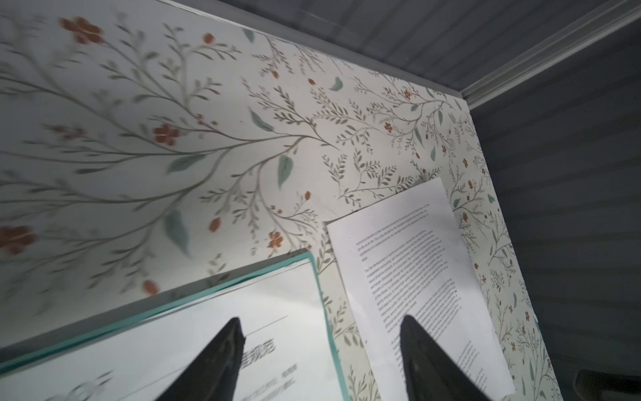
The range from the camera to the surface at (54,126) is 129 millimeters.
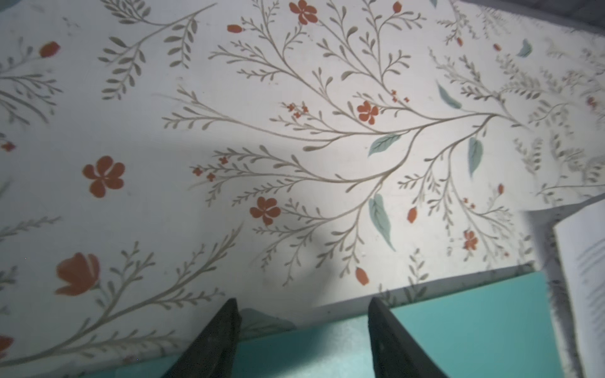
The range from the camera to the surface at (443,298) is 125 millimeters.
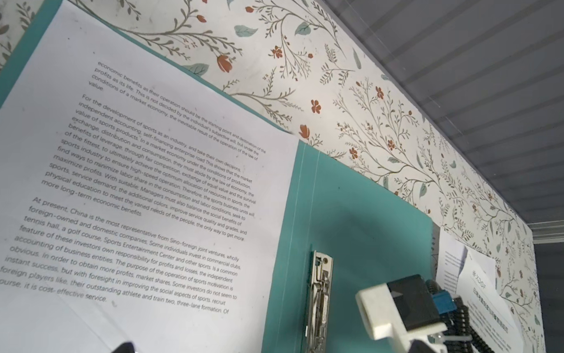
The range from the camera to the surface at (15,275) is 146 millimeters.
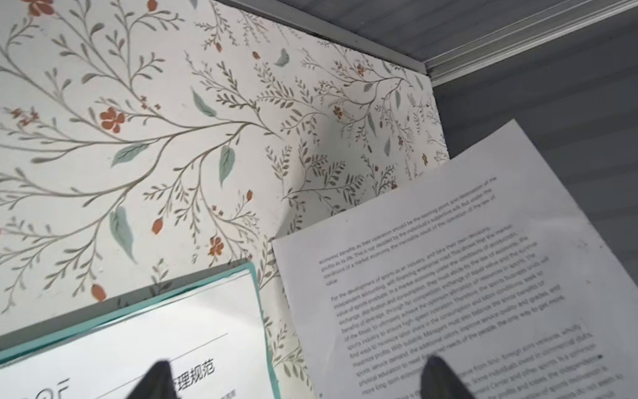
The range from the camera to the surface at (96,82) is 245 millimeters.
